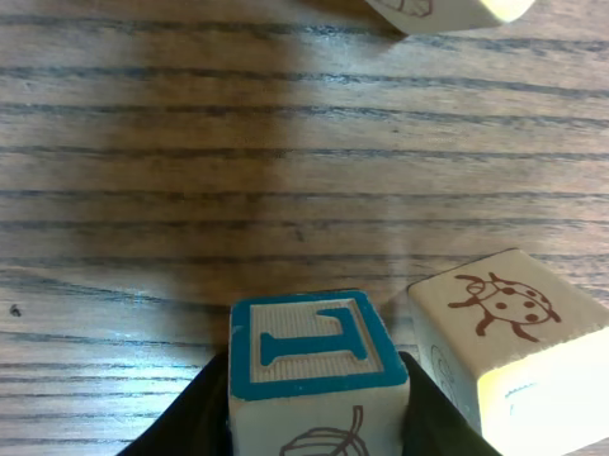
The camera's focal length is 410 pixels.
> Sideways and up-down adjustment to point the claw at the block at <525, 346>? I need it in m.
0.040 metres right / 0.021 metres up.
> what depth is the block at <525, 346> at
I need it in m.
0.073 metres.
